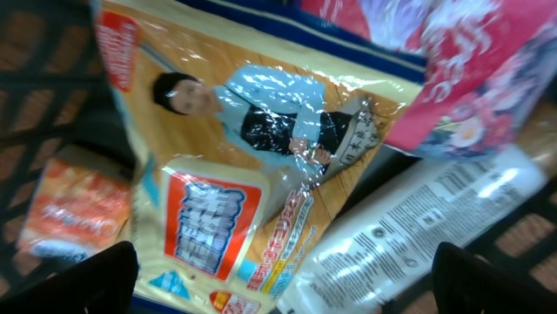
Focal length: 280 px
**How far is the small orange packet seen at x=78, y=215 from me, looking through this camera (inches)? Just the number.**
6.6

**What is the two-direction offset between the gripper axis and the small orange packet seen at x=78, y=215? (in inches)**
left 4.7; down 1.3

